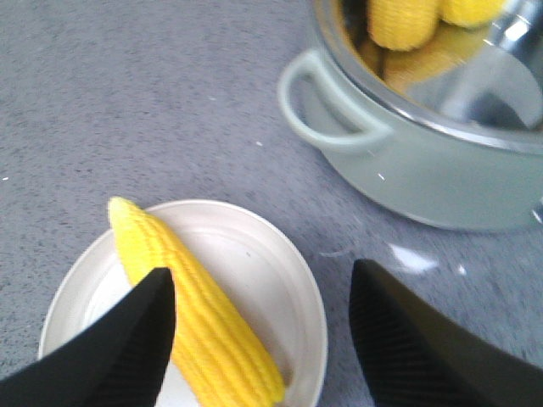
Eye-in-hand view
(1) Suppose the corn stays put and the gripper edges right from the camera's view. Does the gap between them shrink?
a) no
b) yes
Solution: b) yes
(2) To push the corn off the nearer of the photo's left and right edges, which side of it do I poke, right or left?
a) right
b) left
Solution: b) left
